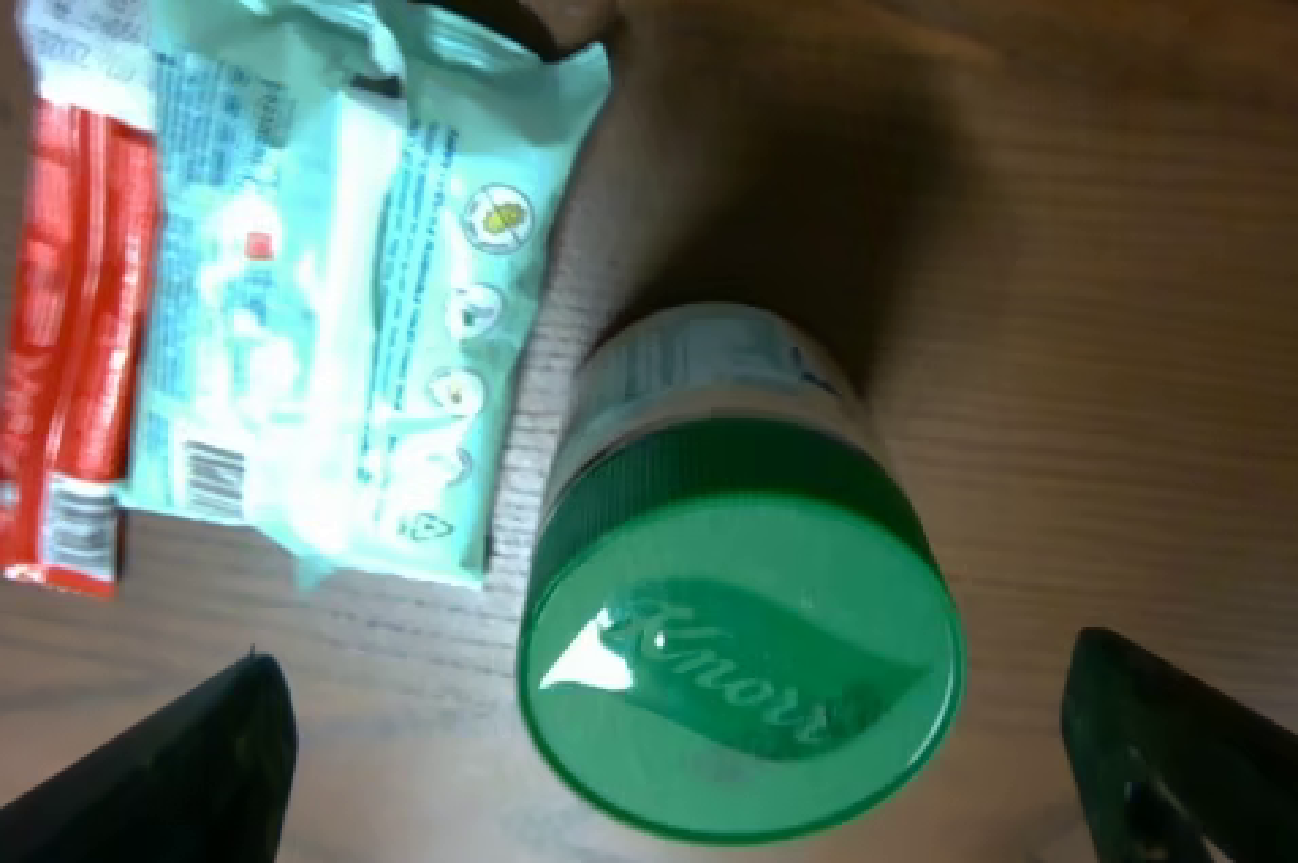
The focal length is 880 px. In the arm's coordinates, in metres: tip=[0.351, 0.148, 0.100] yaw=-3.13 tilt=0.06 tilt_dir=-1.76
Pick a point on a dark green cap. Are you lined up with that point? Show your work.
Dark green cap: at (742, 644)
Where the gripper would land: (657, 575)
Offset right in the image ≈ 0.012 m
Offset up in the image ≈ -0.012 m
Image right, in the arm's axes = (cos(yaw), sin(yaw)) = (cos(-3.13), sin(-3.13)) = (-1.000, -0.012)
Image up, in the arm's axes = (-sin(yaw), cos(yaw)) = (0.012, -1.000)
Move = offset right × image right + offset up × image up = 0.012 × (-1.000, -0.012) + (-0.012) × (0.012, -1.000) = (-0.012, 0.012) m
Target = tip + move = (0.351, 0.148) + (-0.012, 0.012) = (0.339, 0.160) m
Length of the move = √((-0.012)² + 0.012²) = 0.017 m
Lined up (within 0.02 m)? 0.017 < 0.02, so yes
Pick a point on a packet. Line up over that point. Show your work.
Packet: at (50, 514)
Where the gripper would land: (657, 575)
Offset right in the image ≈ -0.139 m
Offset up in the image ≈ -0.030 m, after correcting for the viewing angle (in raw pixels, the point is above the landing spot)
Image right, in the arm's axes = (cos(yaw), sin(yaw)) = (cos(-3.13), sin(-3.13)) = (-1.000, -0.012)
Image up, in the arm's axes = (-sin(yaw), cos(yaw)) = (0.012, -1.000)
Move = offset right × image right + offset up × image up = -0.139 × (-1.000, -0.012) + (-0.030) × (0.012, -1.000) = (0.139, 0.032) m
Target = tip + move = (0.351, 0.148) + (0.139, 0.032) = (0.490, 0.180) m
Length of the move = √(0.139² + 0.032²) = 0.143 m
Already lined up (within 0.02 m)? 0.143 ≥ 0.02, so no
